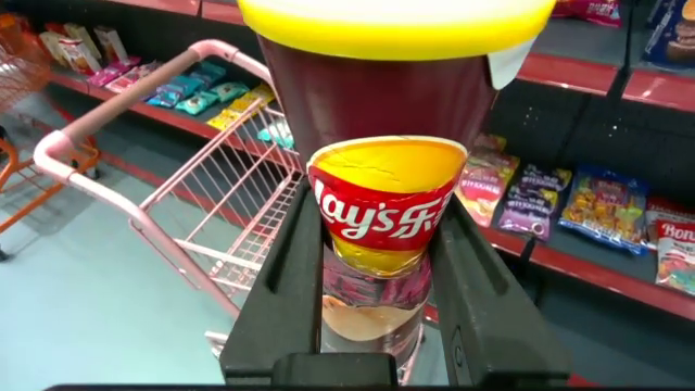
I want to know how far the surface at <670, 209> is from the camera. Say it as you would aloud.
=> three feet
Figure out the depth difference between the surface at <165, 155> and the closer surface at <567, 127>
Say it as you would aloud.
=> three feet
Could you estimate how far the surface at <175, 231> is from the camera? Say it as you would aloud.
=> five feet
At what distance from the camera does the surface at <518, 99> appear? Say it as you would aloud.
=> three feet
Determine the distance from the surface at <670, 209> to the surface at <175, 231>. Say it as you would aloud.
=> five feet
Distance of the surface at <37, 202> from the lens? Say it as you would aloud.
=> five feet
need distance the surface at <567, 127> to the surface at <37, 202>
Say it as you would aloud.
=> seven feet
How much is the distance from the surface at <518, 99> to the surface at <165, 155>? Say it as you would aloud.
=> five feet
